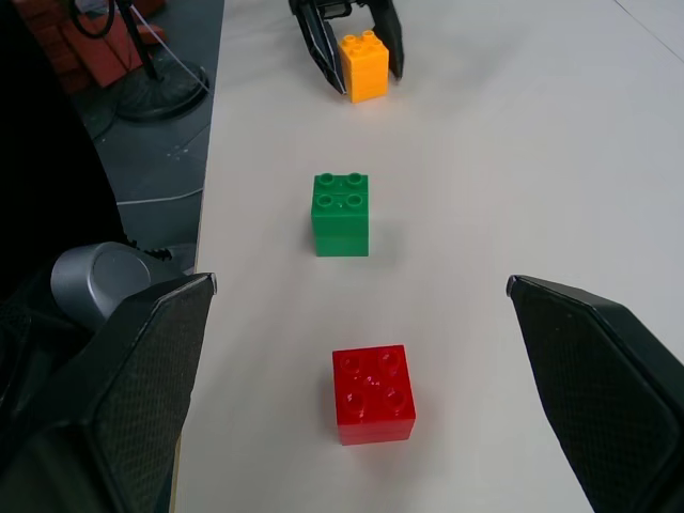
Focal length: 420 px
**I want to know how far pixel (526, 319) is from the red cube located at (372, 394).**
roughly 0.089 metres

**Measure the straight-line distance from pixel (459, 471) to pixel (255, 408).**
roughly 0.094 metres

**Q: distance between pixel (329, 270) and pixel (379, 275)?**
roughly 0.029 metres

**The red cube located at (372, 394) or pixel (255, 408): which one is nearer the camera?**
the red cube located at (372, 394)

